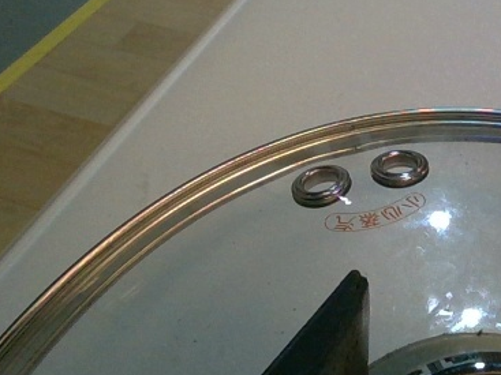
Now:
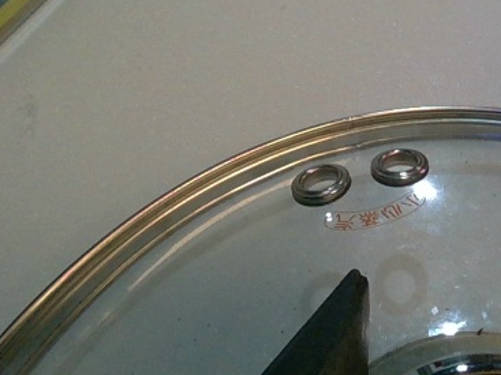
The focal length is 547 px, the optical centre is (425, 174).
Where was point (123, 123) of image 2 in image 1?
hidden
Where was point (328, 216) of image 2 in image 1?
moved
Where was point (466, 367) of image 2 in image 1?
moved
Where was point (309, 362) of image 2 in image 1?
on the gripper
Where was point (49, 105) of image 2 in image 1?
[165, 170]
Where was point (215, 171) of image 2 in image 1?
moved
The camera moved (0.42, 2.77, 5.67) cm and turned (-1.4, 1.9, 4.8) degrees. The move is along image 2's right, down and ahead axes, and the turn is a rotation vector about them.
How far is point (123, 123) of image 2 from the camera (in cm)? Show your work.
In image 1: hidden, so can't triangulate
Estimated depth ≈ 18.8 cm
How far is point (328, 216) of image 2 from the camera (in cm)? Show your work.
In image 1: it moved, so can't triangulate
Estimated depth ≈ 16.2 cm
